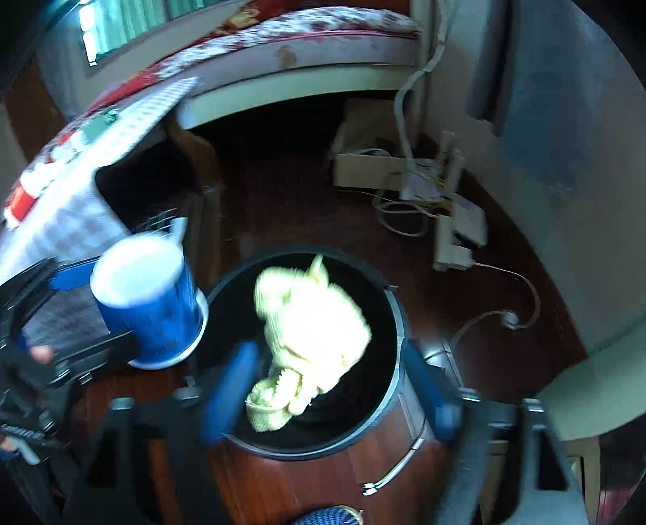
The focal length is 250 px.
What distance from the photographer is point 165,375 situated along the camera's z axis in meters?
0.457

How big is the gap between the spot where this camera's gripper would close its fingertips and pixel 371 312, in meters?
0.170

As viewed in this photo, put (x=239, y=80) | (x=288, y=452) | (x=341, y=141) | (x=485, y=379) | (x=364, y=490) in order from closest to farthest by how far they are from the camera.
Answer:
(x=288, y=452) < (x=364, y=490) < (x=485, y=379) < (x=239, y=80) < (x=341, y=141)

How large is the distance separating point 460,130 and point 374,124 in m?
0.302

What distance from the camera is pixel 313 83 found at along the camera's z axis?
1.867 ft

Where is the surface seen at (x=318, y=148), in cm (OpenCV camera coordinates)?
(-2.4, -49.9, 86.4)

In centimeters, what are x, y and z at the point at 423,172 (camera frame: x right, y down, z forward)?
(28.6, -31.1, 63.9)

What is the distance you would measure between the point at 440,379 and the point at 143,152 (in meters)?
0.888

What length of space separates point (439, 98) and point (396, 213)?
0.461m

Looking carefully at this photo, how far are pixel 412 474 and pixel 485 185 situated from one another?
74.3cm

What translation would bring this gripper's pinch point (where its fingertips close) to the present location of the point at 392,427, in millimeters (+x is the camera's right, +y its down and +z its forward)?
(121, 231, 252)

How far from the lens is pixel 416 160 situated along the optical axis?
0.746 metres

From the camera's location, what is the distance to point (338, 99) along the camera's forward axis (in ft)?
2.393

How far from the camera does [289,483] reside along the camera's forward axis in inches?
13.25

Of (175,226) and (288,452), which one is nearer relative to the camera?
(288,452)

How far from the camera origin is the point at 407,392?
16.22 inches

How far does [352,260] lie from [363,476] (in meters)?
0.377

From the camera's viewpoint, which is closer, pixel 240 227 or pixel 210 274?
pixel 210 274

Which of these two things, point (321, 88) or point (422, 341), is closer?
point (422, 341)

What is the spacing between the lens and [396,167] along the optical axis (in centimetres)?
62.5

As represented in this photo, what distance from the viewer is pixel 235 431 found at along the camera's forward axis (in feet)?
0.645

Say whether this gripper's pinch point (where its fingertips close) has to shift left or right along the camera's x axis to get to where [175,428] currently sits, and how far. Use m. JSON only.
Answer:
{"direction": "left", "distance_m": 0.050}

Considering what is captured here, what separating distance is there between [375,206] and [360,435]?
23.34 inches

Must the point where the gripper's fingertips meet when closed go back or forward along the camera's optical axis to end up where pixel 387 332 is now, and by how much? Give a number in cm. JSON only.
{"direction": "forward", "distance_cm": 13.0}

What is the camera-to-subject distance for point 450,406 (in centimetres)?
6.9

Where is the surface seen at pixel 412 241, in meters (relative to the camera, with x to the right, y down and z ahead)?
(0.217, -0.094, 0.593)

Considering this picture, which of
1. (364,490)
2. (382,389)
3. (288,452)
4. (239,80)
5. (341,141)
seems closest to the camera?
(288,452)
